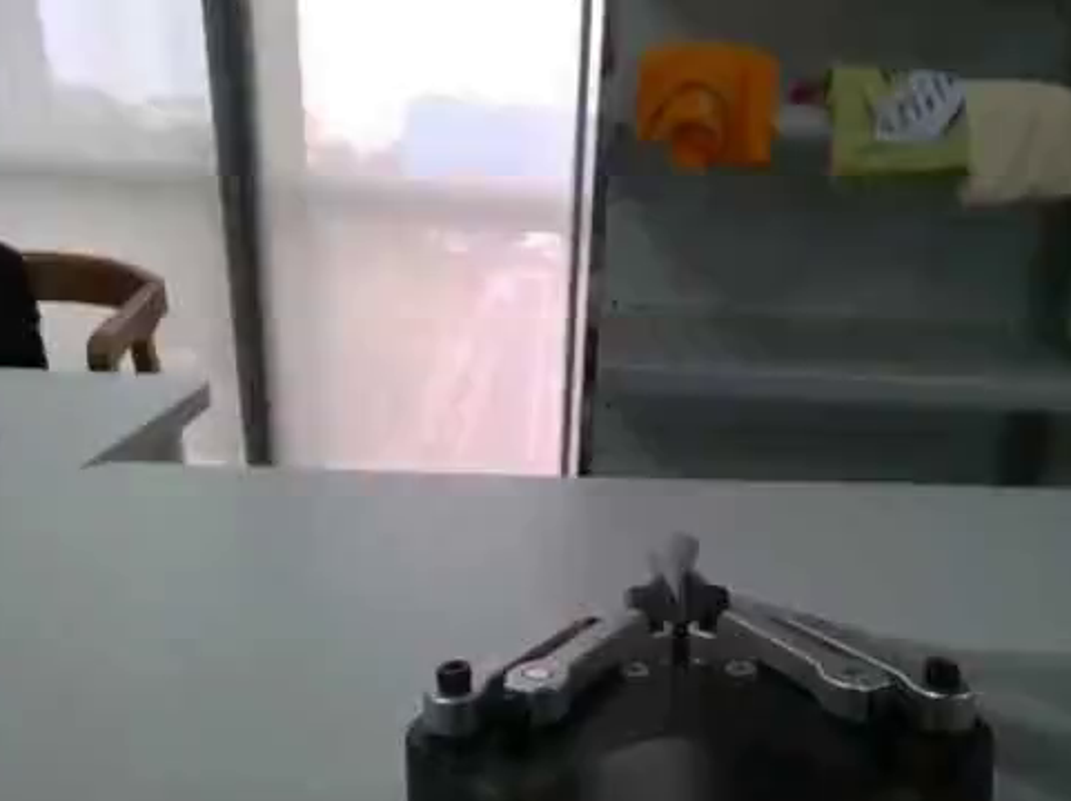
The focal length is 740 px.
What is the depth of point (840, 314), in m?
1.46
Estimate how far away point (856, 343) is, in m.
1.28
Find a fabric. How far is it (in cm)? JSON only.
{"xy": [709, 83], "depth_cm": 93.7}
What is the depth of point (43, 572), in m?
0.37
